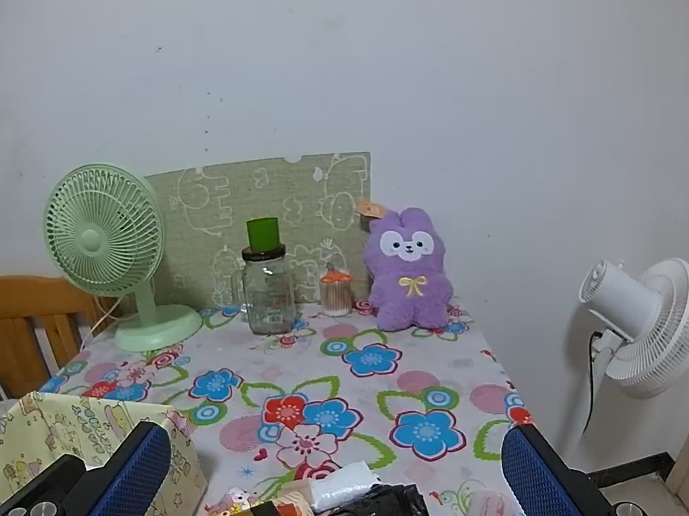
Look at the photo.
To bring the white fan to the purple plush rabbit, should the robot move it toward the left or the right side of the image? left
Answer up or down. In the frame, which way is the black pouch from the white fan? down
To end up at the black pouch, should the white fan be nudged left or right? left
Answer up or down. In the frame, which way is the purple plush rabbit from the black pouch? up
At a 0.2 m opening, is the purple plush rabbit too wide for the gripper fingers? No
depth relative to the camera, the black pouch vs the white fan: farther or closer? closer
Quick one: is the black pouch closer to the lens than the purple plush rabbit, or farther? closer
